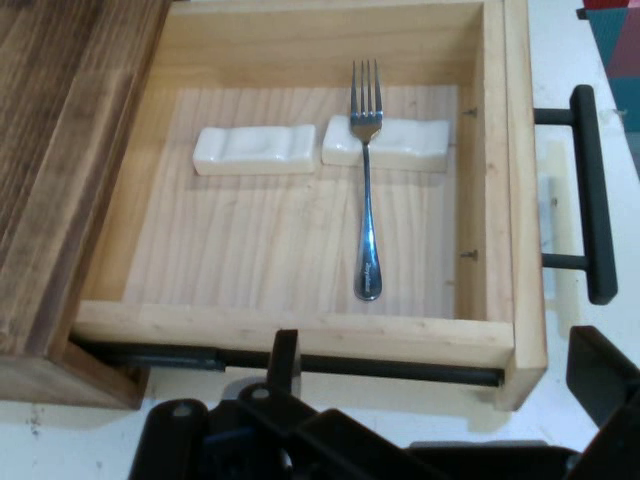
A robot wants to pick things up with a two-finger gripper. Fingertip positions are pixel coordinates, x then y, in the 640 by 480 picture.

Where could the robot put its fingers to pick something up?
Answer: [[252, 185], [264, 124]]

